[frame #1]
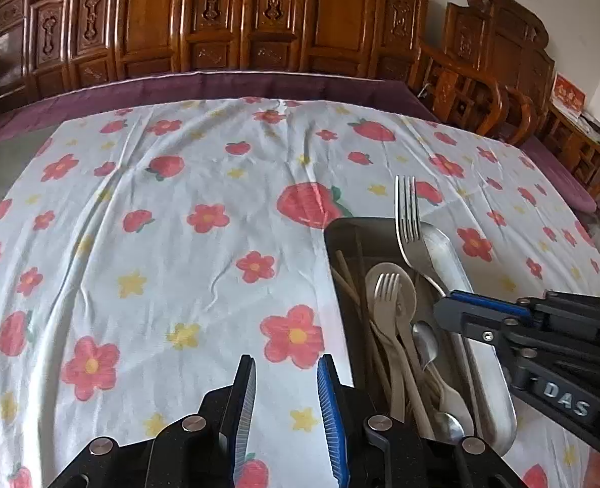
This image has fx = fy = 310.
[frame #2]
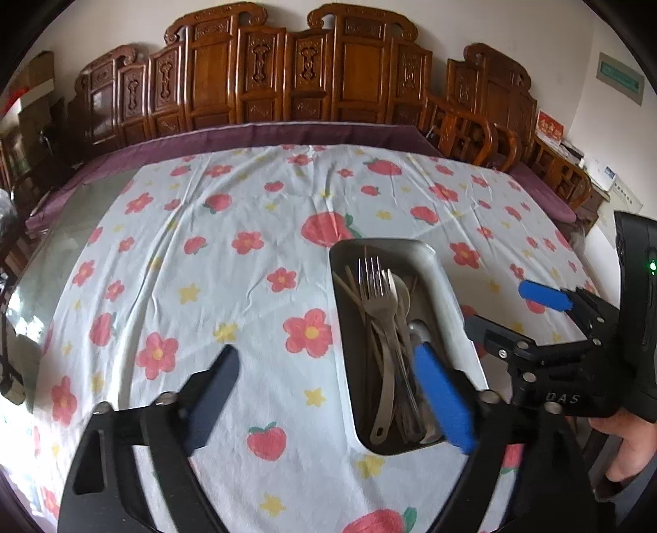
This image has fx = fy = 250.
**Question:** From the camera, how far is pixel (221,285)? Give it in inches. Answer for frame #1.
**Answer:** about 10.3 in

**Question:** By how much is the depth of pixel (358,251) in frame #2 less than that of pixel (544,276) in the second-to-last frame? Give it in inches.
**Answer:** 2.5 in

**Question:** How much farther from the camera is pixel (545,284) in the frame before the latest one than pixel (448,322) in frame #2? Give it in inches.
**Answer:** 3.5 in

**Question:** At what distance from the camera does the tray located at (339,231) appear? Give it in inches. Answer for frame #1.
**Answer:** about 10.1 in

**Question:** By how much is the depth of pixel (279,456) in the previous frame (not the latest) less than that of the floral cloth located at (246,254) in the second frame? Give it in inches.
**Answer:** 5.5 in

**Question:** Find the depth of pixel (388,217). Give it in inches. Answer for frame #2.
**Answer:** about 15.1 in

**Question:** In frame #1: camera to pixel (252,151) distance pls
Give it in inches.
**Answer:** about 16.0 in

